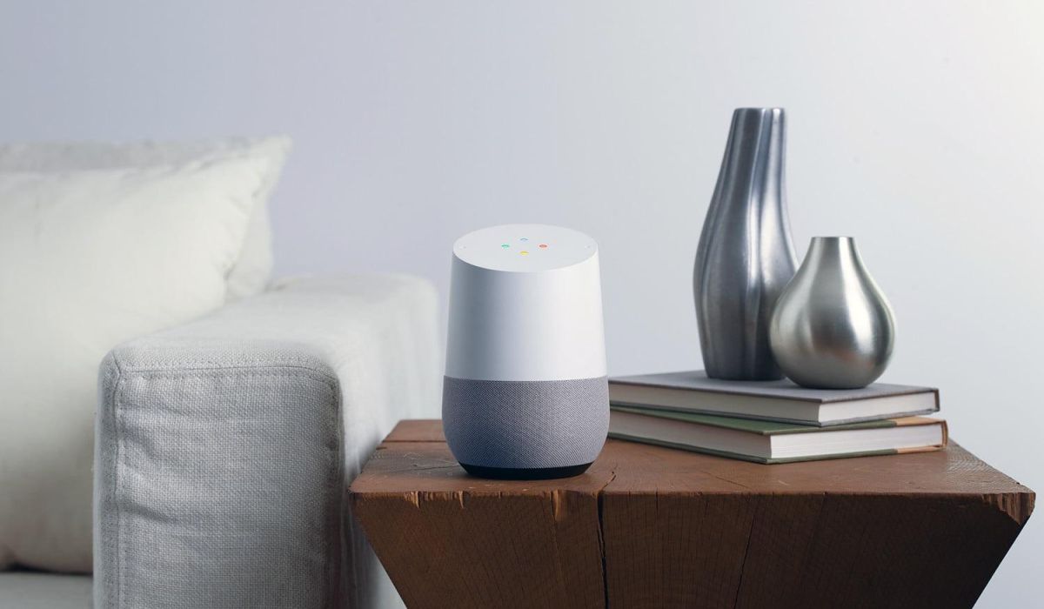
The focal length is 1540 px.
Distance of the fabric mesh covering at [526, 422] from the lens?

87.3 centimeters

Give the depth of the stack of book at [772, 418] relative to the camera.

94.1 centimeters

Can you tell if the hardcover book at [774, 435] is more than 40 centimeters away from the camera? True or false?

True

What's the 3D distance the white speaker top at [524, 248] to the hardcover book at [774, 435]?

18.8 centimeters

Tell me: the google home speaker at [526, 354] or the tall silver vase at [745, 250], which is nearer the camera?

The google home speaker

